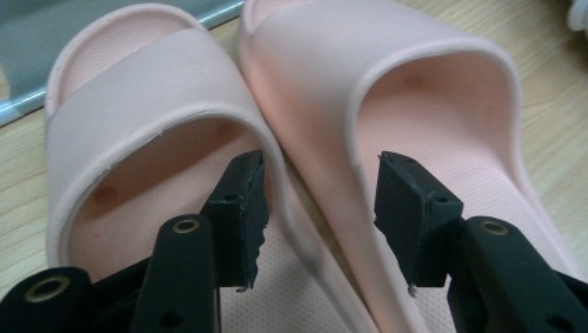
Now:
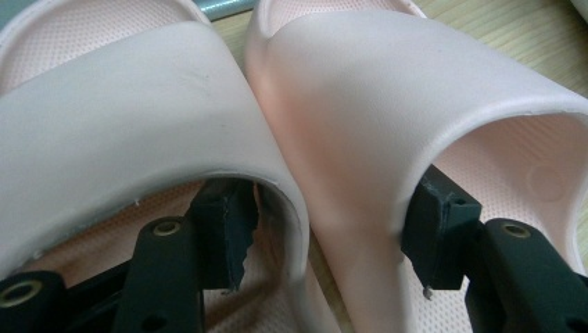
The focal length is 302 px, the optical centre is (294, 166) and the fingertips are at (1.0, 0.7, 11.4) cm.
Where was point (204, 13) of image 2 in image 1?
[203, 23]
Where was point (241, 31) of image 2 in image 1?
[234, 34]
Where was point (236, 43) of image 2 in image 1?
[231, 44]
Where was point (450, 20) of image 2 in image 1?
out of view
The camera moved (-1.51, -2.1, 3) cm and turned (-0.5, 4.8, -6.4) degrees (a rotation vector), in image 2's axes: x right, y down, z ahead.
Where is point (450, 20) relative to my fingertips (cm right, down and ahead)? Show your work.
Same point in image 1: out of view, so can't triangulate
Depth ≈ 20.9 cm
Right of the camera ≈ 10.9 cm
Down from the camera ≈ -10.3 cm
From the fingertips = (right, down, depth) - fingertips = (10.9, -10.3, 20.9) - (1.0, 0.7, 11.4) = (9.9, -11.0, 9.5) cm
If I closed now, would that point be between the fingertips? no
